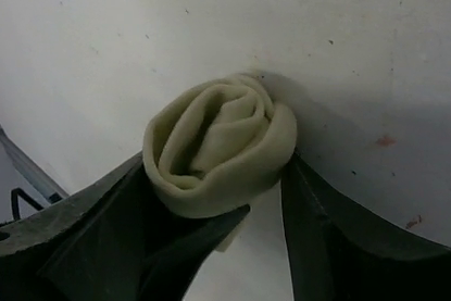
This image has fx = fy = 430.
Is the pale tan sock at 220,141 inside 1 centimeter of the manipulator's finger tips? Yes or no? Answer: No.
